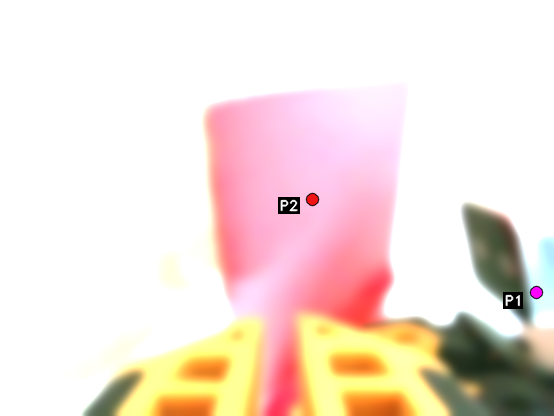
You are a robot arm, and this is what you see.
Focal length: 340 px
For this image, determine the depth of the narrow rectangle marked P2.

11.5 cm.

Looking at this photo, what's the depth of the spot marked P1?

11.8 cm.

